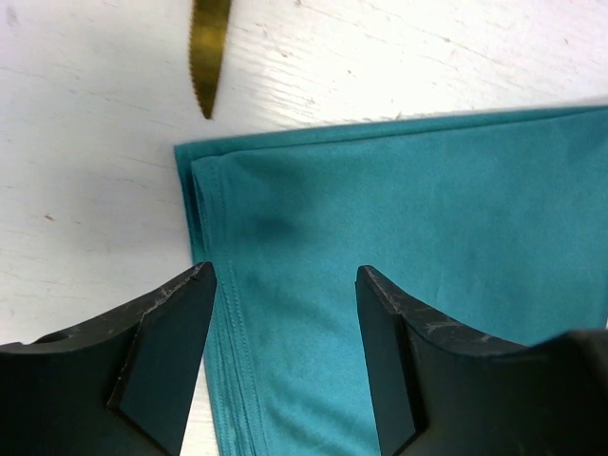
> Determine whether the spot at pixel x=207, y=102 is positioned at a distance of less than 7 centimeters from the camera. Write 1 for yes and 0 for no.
0
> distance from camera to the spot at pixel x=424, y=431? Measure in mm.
74 millimeters
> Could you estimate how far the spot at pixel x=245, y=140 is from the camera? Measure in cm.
17.1 centimeters
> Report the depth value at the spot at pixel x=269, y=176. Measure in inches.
6.9 inches
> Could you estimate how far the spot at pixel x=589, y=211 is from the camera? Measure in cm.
21.6 centimeters
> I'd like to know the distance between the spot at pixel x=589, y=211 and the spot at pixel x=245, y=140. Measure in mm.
202 millimeters
